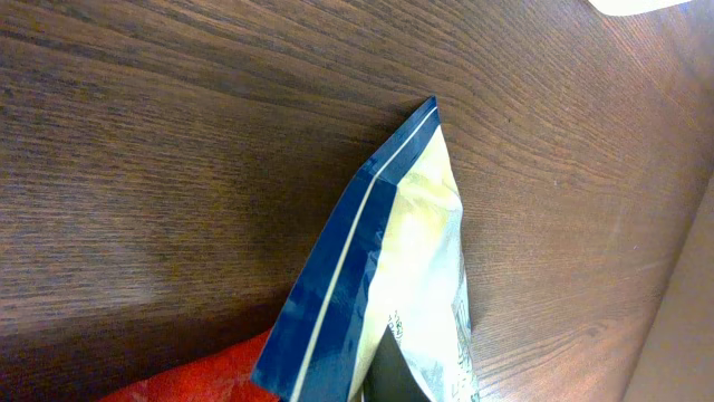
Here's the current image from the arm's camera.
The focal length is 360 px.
From where this photo was taken, how far away is the spot at (534,254)?
10.4 inches.
which of the spot at (500,265) and the spot at (329,101) does the camera see from farther away
The spot at (500,265).
Is the spot at (537,194) out past 6 inches from the camera?
Yes.
Where along the depth axis is the spot at (489,213), counting from the camera?
8.2 inches.
Would the spot at (478,242) be more than 20 inches from the camera in this shot?
No.
